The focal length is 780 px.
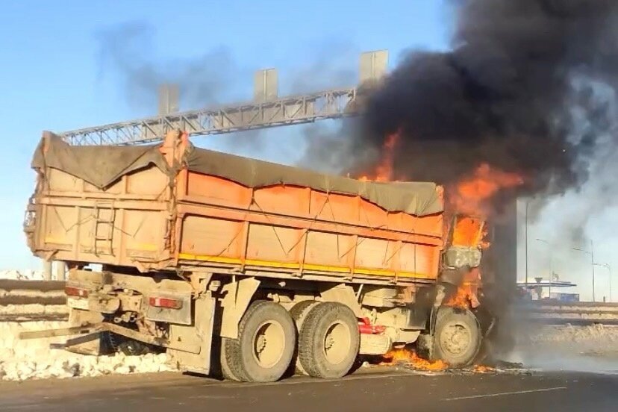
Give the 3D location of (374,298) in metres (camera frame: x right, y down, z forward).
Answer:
(1.16, 1.64, 13.86)

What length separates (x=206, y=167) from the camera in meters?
10.6

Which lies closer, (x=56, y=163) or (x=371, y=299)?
(x=56, y=163)

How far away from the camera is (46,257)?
11609 millimetres

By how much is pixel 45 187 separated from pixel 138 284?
2.15 metres

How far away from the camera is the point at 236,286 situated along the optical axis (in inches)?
439

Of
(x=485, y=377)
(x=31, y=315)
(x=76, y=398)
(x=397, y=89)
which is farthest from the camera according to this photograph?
(x=397, y=89)

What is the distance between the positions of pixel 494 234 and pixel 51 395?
9.89 m

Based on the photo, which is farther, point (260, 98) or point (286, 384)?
point (260, 98)

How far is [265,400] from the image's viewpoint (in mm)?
9859

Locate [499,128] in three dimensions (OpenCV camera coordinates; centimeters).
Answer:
(440, -178, 1802)

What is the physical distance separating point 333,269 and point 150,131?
88.6 ft

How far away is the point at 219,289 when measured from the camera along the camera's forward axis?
11.0 metres

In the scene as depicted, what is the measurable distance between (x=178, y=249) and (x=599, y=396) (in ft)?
21.5

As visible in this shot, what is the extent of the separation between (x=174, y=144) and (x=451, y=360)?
7441 millimetres

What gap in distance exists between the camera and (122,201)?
35.7 feet

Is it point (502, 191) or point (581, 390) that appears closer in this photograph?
point (581, 390)

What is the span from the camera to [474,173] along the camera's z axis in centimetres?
1698

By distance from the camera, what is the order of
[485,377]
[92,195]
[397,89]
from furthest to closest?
[397,89]
[485,377]
[92,195]

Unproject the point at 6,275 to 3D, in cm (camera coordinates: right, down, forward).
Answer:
(-1251, 285, 3228)

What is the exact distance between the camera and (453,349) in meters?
15.0

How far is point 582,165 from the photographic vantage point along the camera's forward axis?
1875cm

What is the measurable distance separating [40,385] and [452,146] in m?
10.8
